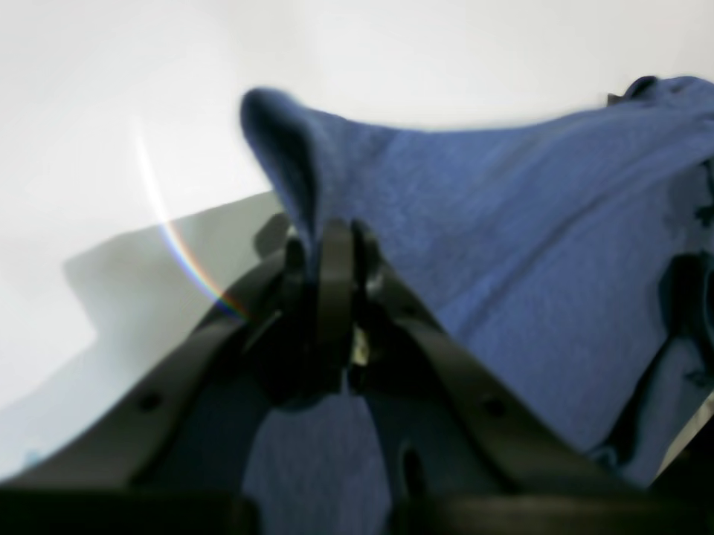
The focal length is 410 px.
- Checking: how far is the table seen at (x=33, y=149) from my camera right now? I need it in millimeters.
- 144mm
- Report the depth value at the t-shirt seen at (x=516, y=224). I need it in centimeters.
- 26.3cm
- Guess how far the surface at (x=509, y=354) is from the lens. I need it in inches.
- 9.4in
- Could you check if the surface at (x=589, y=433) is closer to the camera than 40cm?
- yep
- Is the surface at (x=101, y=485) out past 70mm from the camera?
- nope
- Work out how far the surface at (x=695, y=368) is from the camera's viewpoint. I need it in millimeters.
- 381mm
